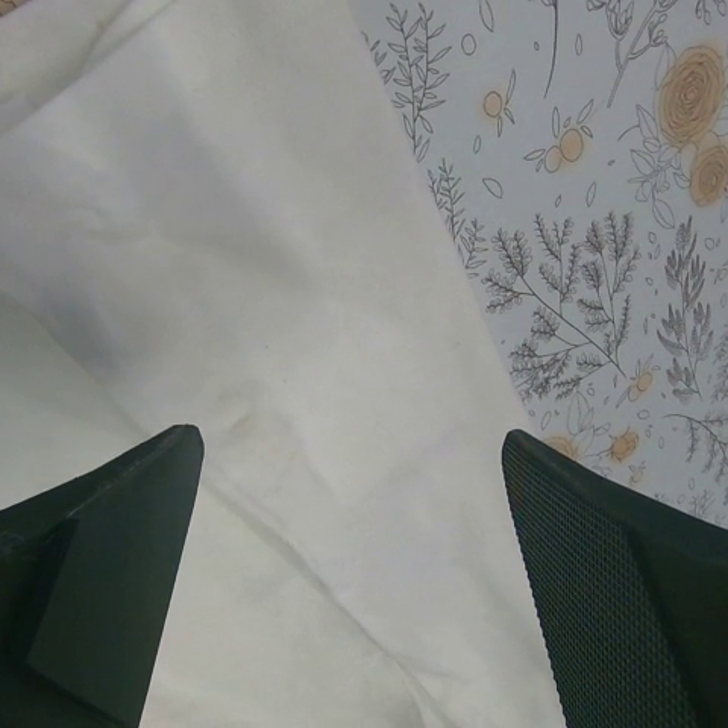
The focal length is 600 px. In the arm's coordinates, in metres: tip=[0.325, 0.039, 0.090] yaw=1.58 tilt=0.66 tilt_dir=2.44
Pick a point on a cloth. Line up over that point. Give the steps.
Cloth: pixel (214, 220)
Where the gripper would land: (255, 348)
Error right in the picture ~ -0.011 m
Error up in the picture ~ 0.045 m
Picture right, in the arm's axes = (cos(yaw), sin(yaw)) = (cos(1.58), sin(1.58)) = (-0.009, 1.000)
Picture up, in the arm's axes = (-sin(yaw), cos(yaw)) = (-1.000, -0.009)
Move = error right * picture right + error up * picture up = -0.011 * (-0.009, 1.000) + 0.045 * (-1.000, -0.009) = (-0.045, -0.011) m
New position = tip + move = (0.325, 0.039) + (-0.045, -0.011) = (0.280, 0.028) m
Length of the move = sqrt((-0.045)**2 + (-0.011)**2) = 0.046 m
Lined up already (within 0.02 m)? 0.046 >= 0.02, so no
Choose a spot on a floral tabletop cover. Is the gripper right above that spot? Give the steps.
Floral tabletop cover: pixel (634, 160)
Where the gripper would land: (255, 348)
Error right in the picture ~ 0.168 m
Error up in the picture ~ 0.059 m
Picture right, in the arm's axes = (cos(yaw), sin(yaw)) = (cos(1.58), sin(1.58)) = (-0.009, 1.000)
Picture up, in the arm's axes = (-sin(yaw), cos(yaw)) = (-1.000, -0.009)
Move = error right * picture right + error up * picture up = 0.168 * (-0.009, 1.000) + 0.059 * (-1.000, -0.009) = (-0.061, 0.167) m
New position = tip + move = (0.325, 0.039) + (-0.061, 0.167) = (0.264, 0.206) m
Length of the move = sqrt((-0.061)**2 + 0.167**2) = 0.178 m
Lined up (within 0.02 m)? 0.178 >= 0.02, so no
